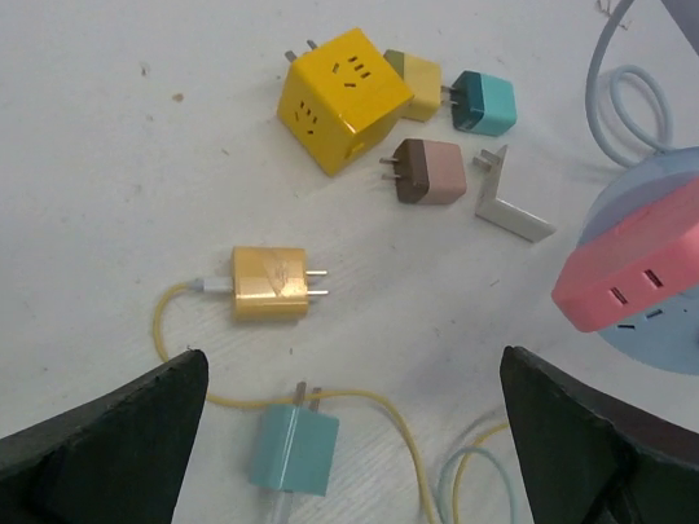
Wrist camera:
If someone looked at this image through the back of the sheet, on which side of the pink plug near (x=684, y=237) would they see the teal plug near (x=299, y=436), right or left?
Answer: Right
If a bug swapped left and right in a detector, which object would it wrongly call the left one, the yellow plug near (x=344, y=97) or the pink plug near (x=684, y=237)?
Answer: The pink plug
In a depth image where larger numbers mean farther from the camera, which would have the smaller value, the pink plug near (x=684, y=237) or the teal plug near (x=299, y=436)?
Answer: The pink plug
Would the teal plug near (x=299, y=436) lead if the teal plug near (x=299, y=436) and the pink plug near (x=684, y=237) got reeled in toward the camera together?
Answer: No
